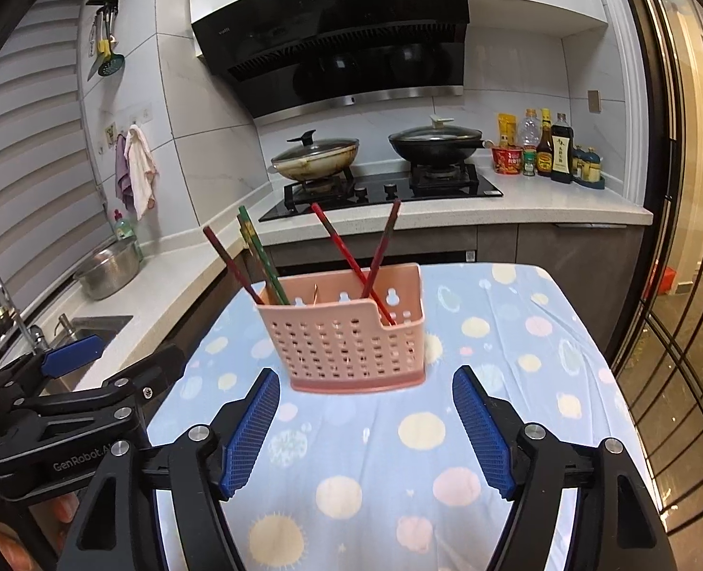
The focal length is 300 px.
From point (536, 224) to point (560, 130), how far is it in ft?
1.508

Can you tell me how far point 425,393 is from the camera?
1.142ft

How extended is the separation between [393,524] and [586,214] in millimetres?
856

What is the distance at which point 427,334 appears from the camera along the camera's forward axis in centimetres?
43.9

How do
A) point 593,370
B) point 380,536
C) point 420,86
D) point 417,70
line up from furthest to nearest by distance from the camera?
1. point 420,86
2. point 417,70
3. point 593,370
4. point 380,536

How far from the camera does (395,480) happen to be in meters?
0.258

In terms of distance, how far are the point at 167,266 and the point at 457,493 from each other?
895 mm

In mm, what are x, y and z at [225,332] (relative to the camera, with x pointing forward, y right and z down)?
(533, -243, 88)

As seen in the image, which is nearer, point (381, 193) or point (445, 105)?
point (381, 193)

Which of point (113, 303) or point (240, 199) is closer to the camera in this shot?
point (113, 303)

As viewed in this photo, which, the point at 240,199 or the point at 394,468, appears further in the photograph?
the point at 240,199

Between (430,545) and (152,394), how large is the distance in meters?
0.263

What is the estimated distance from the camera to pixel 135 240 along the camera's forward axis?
764mm

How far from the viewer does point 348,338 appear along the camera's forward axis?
1.057 feet

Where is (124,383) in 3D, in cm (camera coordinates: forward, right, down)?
(8.8, -9.1, 3.7)

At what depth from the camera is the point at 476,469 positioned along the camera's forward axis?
9.68 inches

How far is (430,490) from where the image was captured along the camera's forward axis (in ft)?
0.786

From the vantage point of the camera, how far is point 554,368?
32.5 centimetres

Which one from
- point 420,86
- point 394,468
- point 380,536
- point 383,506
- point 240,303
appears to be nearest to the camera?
point 380,536

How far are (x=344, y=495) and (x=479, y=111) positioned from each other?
1.342 meters

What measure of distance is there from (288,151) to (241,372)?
0.809 metres

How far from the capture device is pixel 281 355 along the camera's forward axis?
36.1 centimetres

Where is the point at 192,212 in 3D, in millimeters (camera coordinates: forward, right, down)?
(824, -503, -233)
